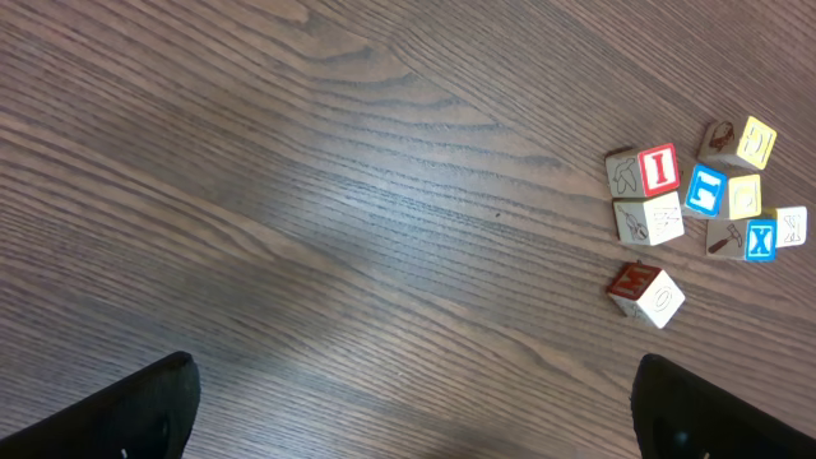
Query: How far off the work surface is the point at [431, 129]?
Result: About 0.0 centimeters.
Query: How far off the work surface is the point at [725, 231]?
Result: About 1.6 centimeters.
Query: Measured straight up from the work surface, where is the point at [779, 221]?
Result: About 3.1 centimeters.
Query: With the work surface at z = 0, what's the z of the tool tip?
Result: About 16.0 centimeters.
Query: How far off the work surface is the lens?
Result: About 24.9 centimeters.
